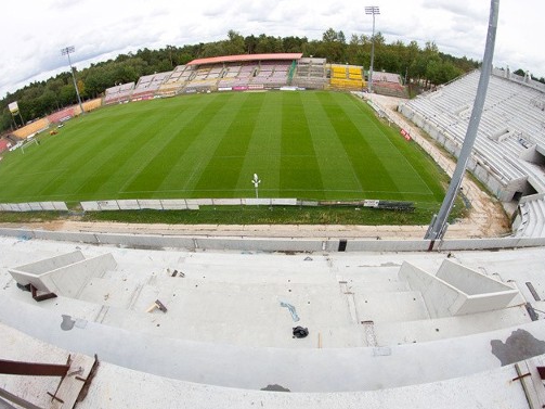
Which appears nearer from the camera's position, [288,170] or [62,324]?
[62,324]

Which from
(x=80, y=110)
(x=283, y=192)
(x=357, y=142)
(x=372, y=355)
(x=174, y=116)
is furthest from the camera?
(x=80, y=110)

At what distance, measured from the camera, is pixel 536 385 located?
3697mm

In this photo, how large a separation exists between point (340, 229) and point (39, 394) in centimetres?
1996

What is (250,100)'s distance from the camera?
5226cm

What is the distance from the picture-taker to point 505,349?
4.59m

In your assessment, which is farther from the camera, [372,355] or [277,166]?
[277,166]

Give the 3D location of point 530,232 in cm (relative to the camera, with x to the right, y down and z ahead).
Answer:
(1513, 168, 1997)

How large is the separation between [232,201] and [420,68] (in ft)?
167

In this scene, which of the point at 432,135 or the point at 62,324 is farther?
the point at 432,135

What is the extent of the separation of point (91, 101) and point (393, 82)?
61.4m

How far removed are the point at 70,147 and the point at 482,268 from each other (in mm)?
46896

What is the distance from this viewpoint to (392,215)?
2329 centimetres

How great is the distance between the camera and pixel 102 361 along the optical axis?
376 cm

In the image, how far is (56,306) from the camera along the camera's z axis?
7842mm

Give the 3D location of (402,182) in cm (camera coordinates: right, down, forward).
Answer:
(1061, -175, 2747)

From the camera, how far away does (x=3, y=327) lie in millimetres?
4248

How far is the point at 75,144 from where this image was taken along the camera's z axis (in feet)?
141

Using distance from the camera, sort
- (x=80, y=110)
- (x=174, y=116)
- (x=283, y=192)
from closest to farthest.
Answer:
1. (x=283, y=192)
2. (x=174, y=116)
3. (x=80, y=110)

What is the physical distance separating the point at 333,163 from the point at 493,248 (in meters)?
18.2

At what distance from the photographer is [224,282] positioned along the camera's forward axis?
387 inches

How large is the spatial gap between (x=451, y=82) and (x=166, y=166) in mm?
45804

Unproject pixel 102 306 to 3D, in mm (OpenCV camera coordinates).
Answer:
(-4076, 2439, 7606)
